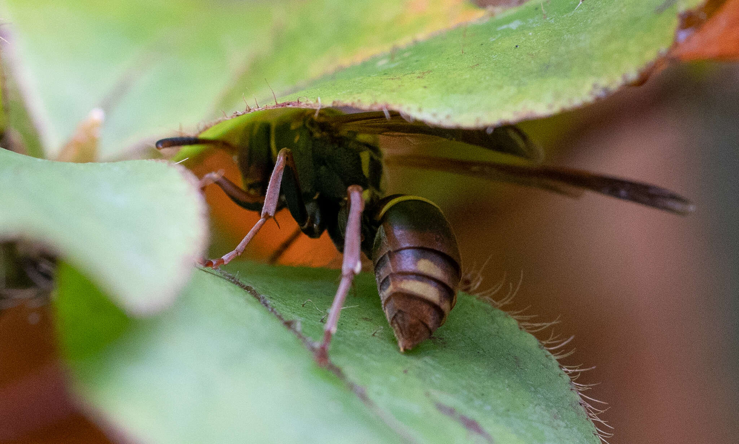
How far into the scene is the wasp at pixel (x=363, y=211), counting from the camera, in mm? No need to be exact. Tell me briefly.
Around 31 millimeters.

